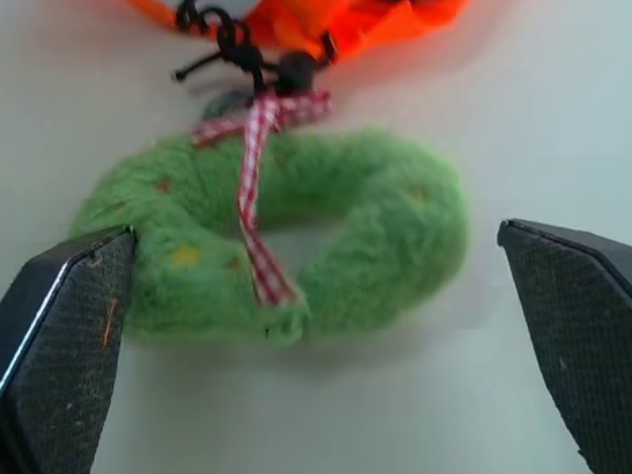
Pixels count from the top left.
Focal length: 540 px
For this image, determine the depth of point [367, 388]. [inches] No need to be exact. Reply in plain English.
From the lens, point [367, 388] is about 4in away.
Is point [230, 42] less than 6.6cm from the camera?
no
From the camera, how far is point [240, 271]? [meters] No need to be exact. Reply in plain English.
The depth of point [240, 271] is 0.10m.
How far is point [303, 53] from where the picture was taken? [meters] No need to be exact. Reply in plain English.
From the viewpoint of this photo, point [303, 53] is 0.13m away.
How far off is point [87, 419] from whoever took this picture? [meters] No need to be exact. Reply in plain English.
Point [87, 419] lies at roughly 0.07m from the camera.
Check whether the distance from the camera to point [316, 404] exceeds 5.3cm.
yes
